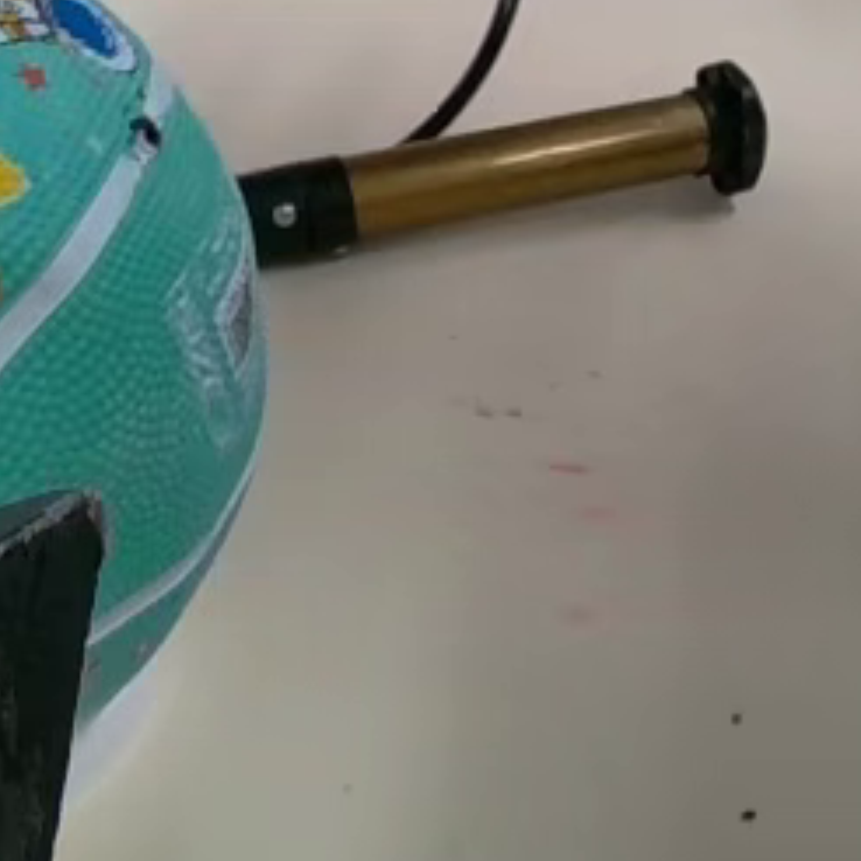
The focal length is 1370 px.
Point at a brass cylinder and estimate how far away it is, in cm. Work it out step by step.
Pixel: (635, 145)
Edge pixels: (354, 198), (708, 131)
Span in pixels = sqrt((708 - 354)^2 + (198 - 131)^2) = 360 px
Actual span: about 12.6 cm
Distance from the camera = focal length * actual span / span in pixels = 1370 * 12.6 / 360 = 48.0 cm
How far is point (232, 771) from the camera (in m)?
0.273
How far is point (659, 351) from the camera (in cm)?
40.1
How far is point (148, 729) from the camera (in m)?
0.281
